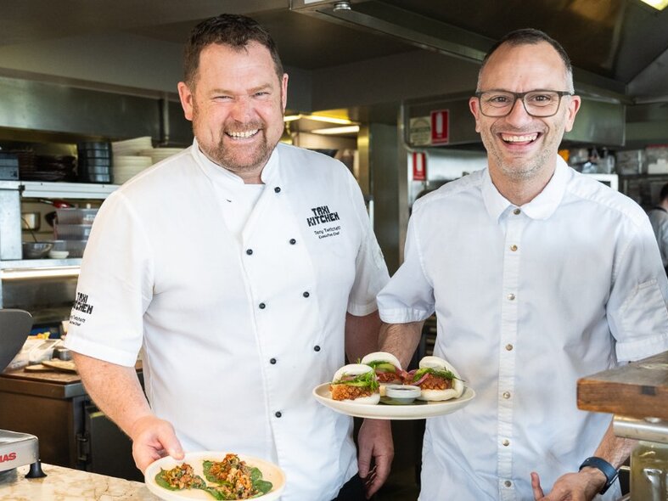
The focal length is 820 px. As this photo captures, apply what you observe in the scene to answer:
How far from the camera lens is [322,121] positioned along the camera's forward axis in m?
6.94

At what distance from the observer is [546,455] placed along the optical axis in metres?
1.85

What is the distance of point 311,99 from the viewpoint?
645cm

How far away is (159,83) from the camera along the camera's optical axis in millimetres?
5334

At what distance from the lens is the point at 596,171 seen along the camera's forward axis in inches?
242

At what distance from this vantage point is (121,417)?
1.77 meters

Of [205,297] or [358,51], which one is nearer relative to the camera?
[205,297]

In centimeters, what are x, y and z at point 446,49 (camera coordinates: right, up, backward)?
(43, 76, -310)

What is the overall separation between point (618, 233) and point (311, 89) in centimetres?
489

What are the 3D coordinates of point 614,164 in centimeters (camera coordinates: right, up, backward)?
(242, 74, -702)

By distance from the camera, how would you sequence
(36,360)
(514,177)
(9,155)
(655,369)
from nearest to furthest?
(655,369) → (514,177) → (36,360) → (9,155)

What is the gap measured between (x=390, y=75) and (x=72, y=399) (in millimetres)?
3504

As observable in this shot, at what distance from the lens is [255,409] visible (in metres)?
2.00

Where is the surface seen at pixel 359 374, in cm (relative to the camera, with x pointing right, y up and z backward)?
(6, -28, -181)

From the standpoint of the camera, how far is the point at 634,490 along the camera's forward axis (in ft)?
3.91

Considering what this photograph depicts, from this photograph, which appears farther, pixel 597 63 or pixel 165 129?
pixel 165 129

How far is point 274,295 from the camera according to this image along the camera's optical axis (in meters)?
2.01

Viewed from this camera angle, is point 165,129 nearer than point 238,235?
No

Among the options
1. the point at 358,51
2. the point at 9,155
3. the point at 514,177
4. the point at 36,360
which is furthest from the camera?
the point at 358,51

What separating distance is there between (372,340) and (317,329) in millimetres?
297

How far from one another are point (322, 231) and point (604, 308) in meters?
0.73

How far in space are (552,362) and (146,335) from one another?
0.97m

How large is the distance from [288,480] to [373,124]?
17.5 feet
